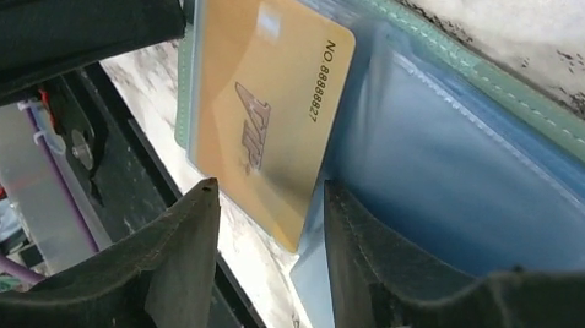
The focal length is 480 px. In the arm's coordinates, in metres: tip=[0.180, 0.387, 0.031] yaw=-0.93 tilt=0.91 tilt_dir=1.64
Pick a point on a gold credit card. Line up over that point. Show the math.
Gold credit card: at (261, 113)
Where the gripper would land: (285, 184)
Error right in the image ~ -0.008 m
Error up in the image ~ 0.022 m
Image right, in the arm's axes = (cos(yaw), sin(yaw)) = (cos(-0.93), sin(-0.93)) = (0.598, -0.802)
Image up, in the arm's axes = (-sin(yaw), cos(yaw)) = (0.802, 0.598)
Move = error right * image right + error up * image up = -0.008 * (0.598, -0.802) + 0.022 * (0.802, 0.598) = (0.013, 0.020) m
Target = tip + move = (0.180, 0.387) + (0.013, 0.020) = (0.193, 0.407) m
Length of the move = sqrt(0.013**2 + 0.020**2) = 0.024 m
Already lined up (within 0.02 m)? 0.024 >= 0.02, so no
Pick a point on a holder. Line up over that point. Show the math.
Holder: at (507, 80)
Where the gripper would land: (285, 184)
Error right in the image ~ 0.059 m
Error up in the image ~ 0.046 m
Image right, in the arm's axes = (cos(yaw), sin(yaw)) = (cos(-0.93), sin(-0.93)) = (0.598, -0.802)
Image up, in the arm's axes = (-sin(yaw), cos(yaw)) = (0.802, 0.598)
Move = error right * image right + error up * image up = 0.059 * (0.598, -0.802) + 0.046 * (0.802, 0.598) = (0.072, -0.020) m
Target = tip + move = (0.180, 0.387) + (0.072, -0.020) = (0.252, 0.367) m
Length of the move = sqrt(0.072**2 + (-0.020)**2) = 0.075 m
Already lined up (within 0.02 m)? 0.075 >= 0.02, so no
